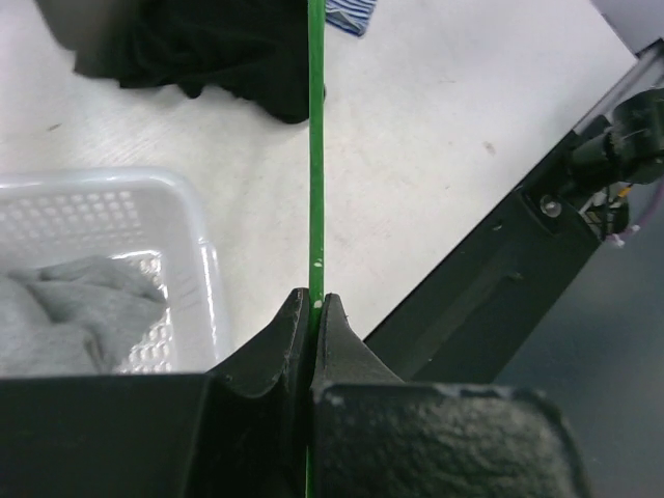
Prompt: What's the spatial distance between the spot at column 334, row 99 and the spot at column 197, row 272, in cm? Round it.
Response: About 27 cm apart.

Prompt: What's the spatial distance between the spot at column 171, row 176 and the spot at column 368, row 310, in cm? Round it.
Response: About 23 cm apart.

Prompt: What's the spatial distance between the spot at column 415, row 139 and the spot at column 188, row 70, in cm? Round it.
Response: About 26 cm apart.

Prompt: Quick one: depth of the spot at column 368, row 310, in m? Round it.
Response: I'd estimate 0.42 m.

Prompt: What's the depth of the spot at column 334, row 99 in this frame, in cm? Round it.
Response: About 46 cm.

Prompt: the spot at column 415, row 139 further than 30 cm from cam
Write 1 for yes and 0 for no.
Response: 1

